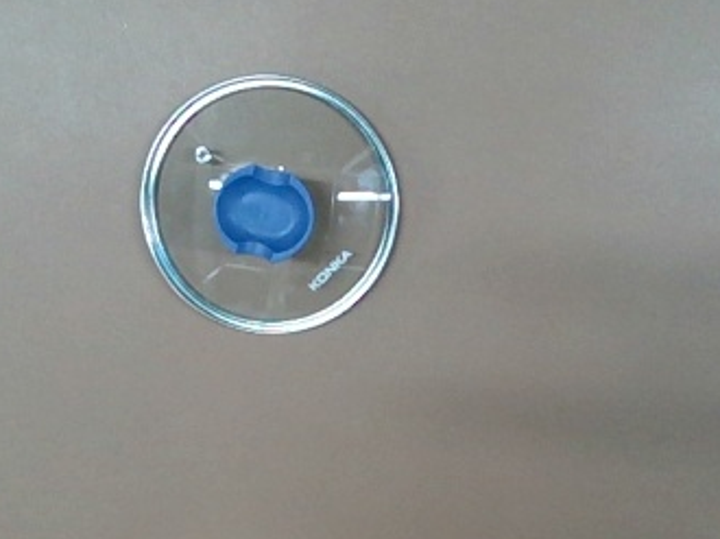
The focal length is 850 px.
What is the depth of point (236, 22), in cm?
54.8
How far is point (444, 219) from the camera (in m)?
0.58
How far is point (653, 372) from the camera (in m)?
0.60
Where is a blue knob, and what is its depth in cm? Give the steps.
Pixel: (265, 217)
Endpoints: (217, 200), (312, 225)
Span in the image = sqrt((312 - 217)^2 + (225 - 200)^2) = 98 px
True span ≈ 6.0 cm
Depth = focal length * true span / span in the image = 850 * 6.0 / 98 = 52.0 cm
